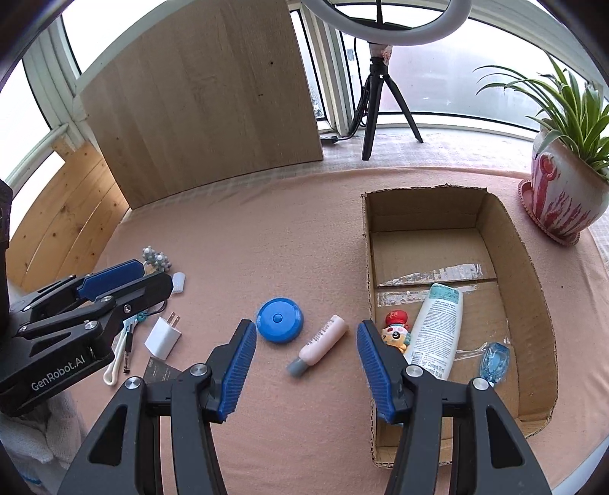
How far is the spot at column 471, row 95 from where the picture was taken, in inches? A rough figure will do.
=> About 14 inches from the camera.
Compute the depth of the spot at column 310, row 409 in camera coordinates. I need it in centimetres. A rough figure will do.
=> I'd say 19 centimetres.
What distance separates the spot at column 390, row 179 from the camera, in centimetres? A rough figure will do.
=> 34 centimetres from the camera.
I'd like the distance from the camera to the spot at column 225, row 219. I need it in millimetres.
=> 375 millimetres or so.
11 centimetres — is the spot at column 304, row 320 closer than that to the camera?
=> No.
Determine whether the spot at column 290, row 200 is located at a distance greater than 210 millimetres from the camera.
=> Yes.
